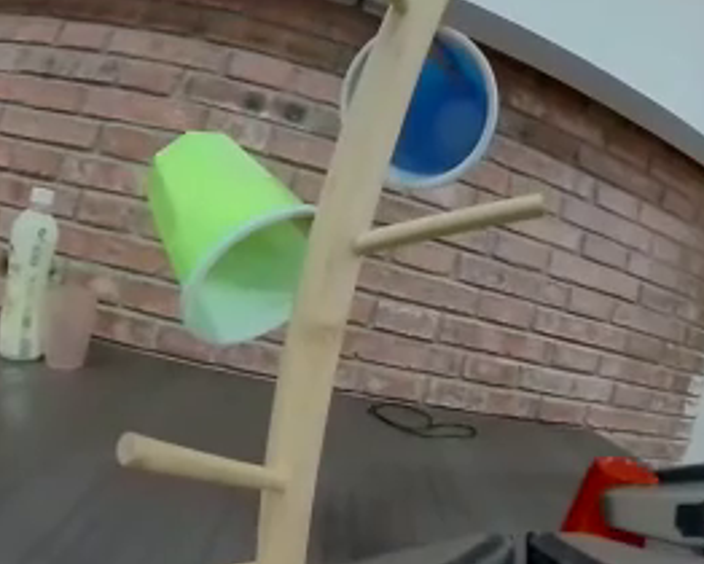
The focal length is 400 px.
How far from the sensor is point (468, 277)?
71.9 cm

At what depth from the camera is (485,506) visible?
375mm

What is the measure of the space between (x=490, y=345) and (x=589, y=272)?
0.864ft

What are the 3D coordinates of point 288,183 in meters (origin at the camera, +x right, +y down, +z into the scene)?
(-0.109, -0.164, 0.717)

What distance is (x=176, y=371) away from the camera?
2.153 feet

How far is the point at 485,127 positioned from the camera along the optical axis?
16.9 cm

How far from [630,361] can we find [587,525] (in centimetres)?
70.4

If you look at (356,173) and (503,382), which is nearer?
(356,173)

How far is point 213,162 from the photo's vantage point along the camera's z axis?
0.18 meters

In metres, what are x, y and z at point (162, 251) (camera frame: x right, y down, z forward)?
(-0.322, -0.054, 0.718)

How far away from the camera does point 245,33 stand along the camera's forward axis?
2.339ft

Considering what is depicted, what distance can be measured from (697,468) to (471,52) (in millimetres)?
302

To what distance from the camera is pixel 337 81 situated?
71.4 centimetres

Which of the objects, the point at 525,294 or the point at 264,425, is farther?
the point at 525,294

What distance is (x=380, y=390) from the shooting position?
0.72m

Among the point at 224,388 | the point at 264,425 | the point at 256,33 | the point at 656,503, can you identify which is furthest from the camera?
the point at 256,33

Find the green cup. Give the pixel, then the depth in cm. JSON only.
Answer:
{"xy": [235, 237], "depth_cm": 14.8}

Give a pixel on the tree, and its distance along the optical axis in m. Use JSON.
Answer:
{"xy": [321, 366], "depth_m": 0.154}

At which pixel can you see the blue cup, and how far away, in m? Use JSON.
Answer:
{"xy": [436, 100], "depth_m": 0.182}

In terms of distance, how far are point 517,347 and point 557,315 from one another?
0.356ft
